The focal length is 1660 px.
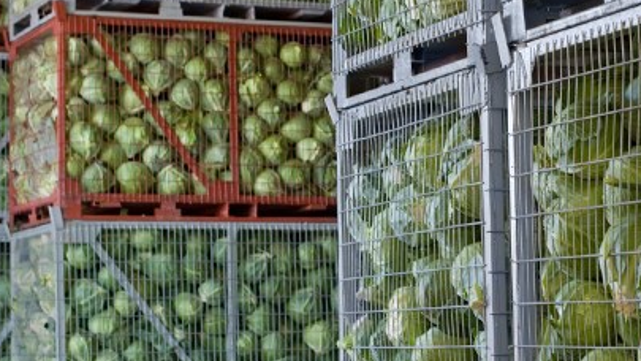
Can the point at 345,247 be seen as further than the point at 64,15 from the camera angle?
No

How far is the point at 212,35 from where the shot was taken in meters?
10.5

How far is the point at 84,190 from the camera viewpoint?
10.0 meters

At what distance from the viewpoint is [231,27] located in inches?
410

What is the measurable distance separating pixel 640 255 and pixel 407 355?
155 cm

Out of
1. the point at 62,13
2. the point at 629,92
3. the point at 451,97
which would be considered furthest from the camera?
the point at 62,13

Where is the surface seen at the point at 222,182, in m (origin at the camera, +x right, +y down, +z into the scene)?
(-0.61, 0.01, 10.39)

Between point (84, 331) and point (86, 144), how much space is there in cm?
112

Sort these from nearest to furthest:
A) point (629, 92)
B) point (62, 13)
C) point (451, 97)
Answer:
point (629, 92) → point (451, 97) → point (62, 13)

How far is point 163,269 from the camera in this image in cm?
1020

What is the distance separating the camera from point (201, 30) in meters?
10.4

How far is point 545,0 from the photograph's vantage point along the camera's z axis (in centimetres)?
528

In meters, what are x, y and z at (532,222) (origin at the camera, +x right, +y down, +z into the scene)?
(0.66, 0.13, 5.15)

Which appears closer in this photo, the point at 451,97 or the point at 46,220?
the point at 451,97

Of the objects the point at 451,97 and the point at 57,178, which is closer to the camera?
the point at 451,97

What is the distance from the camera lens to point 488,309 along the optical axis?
17.6ft

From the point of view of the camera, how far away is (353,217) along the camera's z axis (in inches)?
256

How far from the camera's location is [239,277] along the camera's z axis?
1039 cm

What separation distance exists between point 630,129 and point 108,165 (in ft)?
19.5

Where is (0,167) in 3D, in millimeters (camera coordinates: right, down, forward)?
(-2175, -93, 11478)

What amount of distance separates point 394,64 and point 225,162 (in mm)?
4336

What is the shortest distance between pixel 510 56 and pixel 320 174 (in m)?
5.37

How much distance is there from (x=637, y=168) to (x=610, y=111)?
210mm
